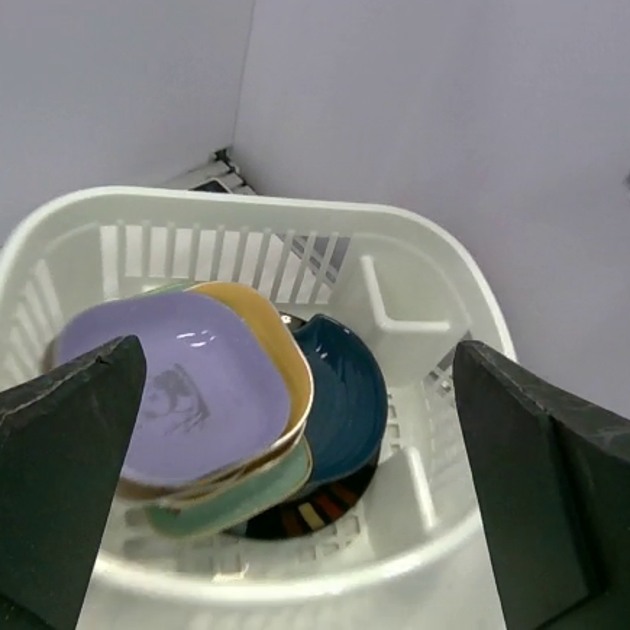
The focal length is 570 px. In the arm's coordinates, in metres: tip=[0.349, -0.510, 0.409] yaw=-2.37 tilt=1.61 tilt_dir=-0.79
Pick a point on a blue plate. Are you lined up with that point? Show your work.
Blue plate: at (348, 419)
Going straight down, the gripper lands at: (203, 581)
Offset right in the picture ≈ 0.116 m
Offset up in the picture ≈ 0.162 m
Picture right, in the arm's axes = (cos(yaw), sin(yaw)) = (cos(-2.37), sin(-2.37)) = (-0.717, -0.697)
Picture up, in the arm's axes = (-sin(yaw), cos(yaw)) = (0.697, -0.717)
Move = offset right * picture right + offset up * picture up = 0.116 * (-0.717, -0.697) + 0.162 * (0.697, -0.717) = (0.030, -0.197) m
Target = tip + move = (0.349, -0.510) + (0.030, -0.197) = (0.379, -0.707) m
Distance to move = sqrt(0.030^2 + (-0.197)^2) = 0.199 m
Lined up (within 0.02 m)? 0.199 >= 0.02, so no
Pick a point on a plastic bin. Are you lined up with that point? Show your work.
Plastic bin: at (374, 267)
Going straight down, the gripper lands at: (203, 581)
Offset right in the picture ≈ 0.135 m
Offset up in the picture ≈ 0.314 m
Picture right, in the arm's axes = (cos(yaw), sin(yaw)) = (cos(-2.37), sin(-2.37)) = (-0.717, -0.697)
Picture up, in the arm's axes = (-sin(yaw), cos(yaw)) = (0.697, -0.717)
Move = offset right * picture right + offset up * picture up = 0.135 * (-0.717, -0.697) + 0.314 * (0.697, -0.717) = (0.122, -0.319) m
Target = tip + move = (0.349, -0.510) + (0.122, -0.319) = (0.471, -0.829) m
Distance to move = sqrt(0.122^2 + (-0.319)^2) = 0.342 m
Lined up (within 0.02 m)? 0.342 >= 0.02, so no
